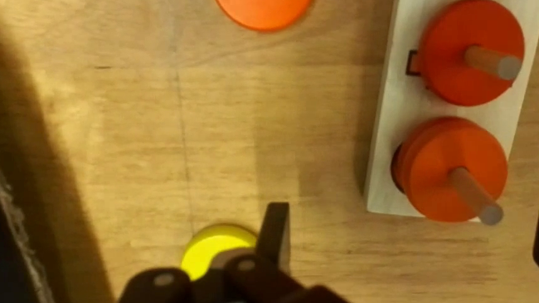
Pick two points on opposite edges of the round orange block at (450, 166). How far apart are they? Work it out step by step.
Actual size ≈ 3.7 cm
Opposite edges: (410, 201), (490, 134)
Size in pixels = √((490 − 410)² + (201 − 134)²) = 104 px
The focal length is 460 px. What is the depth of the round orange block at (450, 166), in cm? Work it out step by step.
Distance = focal length × actual size / size in pixels = 460 × 3.7 / 104 = 16.4 cm
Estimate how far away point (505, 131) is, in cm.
18.4
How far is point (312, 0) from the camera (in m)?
0.17
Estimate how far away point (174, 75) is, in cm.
18.3
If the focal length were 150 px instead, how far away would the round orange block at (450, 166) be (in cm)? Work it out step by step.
Distance = focal length × actual size / size in pixels = 150 × 3.7 / 104 = 5.3 cm
